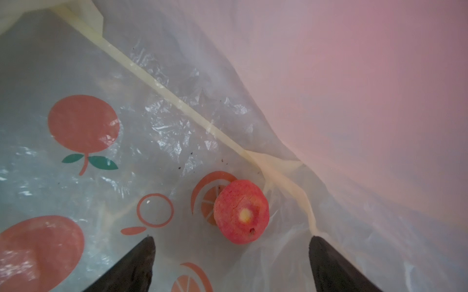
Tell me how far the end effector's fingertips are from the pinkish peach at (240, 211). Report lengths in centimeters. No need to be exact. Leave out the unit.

7

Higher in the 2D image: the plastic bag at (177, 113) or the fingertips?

the plastic bag at (177, 113)

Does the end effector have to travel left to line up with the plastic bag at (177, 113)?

yes

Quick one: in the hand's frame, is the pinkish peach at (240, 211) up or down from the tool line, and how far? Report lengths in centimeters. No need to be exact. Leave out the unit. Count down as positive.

4

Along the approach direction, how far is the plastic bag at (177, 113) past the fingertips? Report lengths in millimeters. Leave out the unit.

132

